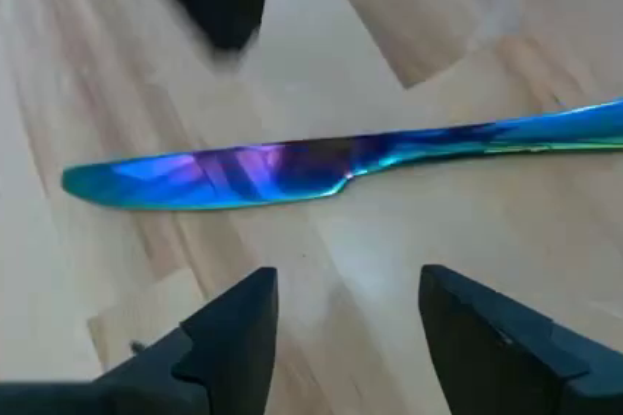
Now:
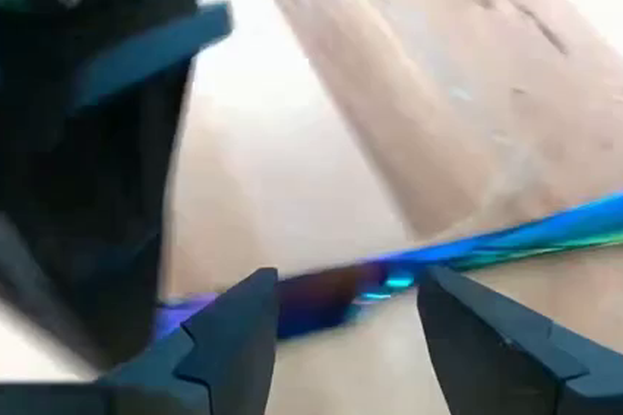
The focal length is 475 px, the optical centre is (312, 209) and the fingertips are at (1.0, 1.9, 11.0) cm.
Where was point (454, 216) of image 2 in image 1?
[440, 65]
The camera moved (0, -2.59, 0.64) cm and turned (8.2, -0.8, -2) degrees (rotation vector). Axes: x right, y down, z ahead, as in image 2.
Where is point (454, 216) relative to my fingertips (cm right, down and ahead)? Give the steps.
Match in image 1: (440, 65)
Lens distortion: small
With the camera's turn undone = (440, 65) rotated by (-8.2, 0.8, 2) degrees = (447, 141)
Disparity in y = 141 - 216 = -75 px
Pixels from centre = 141 - 209 = -68 px
Depth = (focal length * move down - pixels from centre * move ahead) / disparity = (475 * (-2.59) - (-68) * 0.64) / (-75) = (-1230.25 - (-43.52)) / (-75) = -1186.73 / (-75) = 15.8 cm
Right of the camera = (x - centre x) * depth / focal length = (454 - 312) * 15.8 / 475 = 4.7 cm
Down from the camera = (y - centre y) * depth / focal length = (216 - 209) * 15.8 / 475 = 0.2 cm
From the fingertips = (right, down, depth) - fingertips = (4.7, 0.2, 15.8) - (1.0, 1.9, 11.0) = (3.7, -1.7, 4.8) cm
If I closed now, would that point be between the fingertips? no
